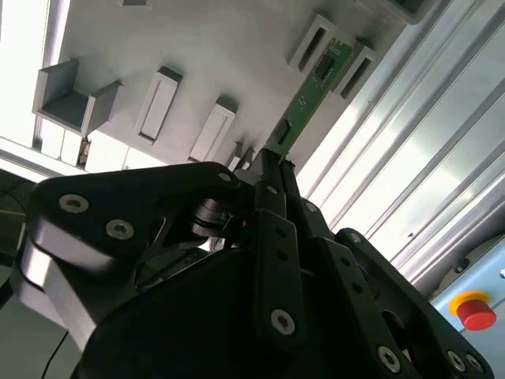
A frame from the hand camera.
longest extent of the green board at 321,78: 6.1 cm.
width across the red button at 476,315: 2.6 cm.
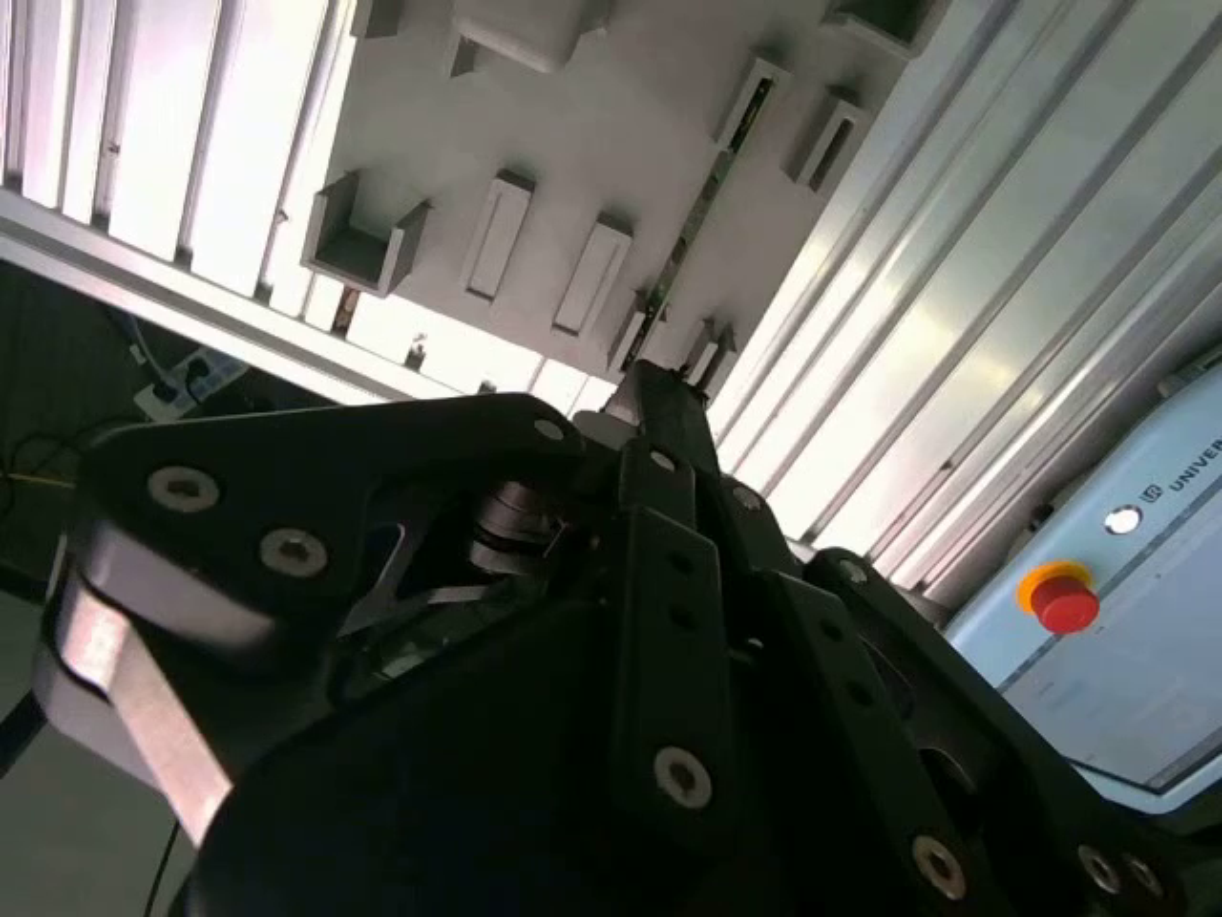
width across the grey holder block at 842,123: 1.9 cm.
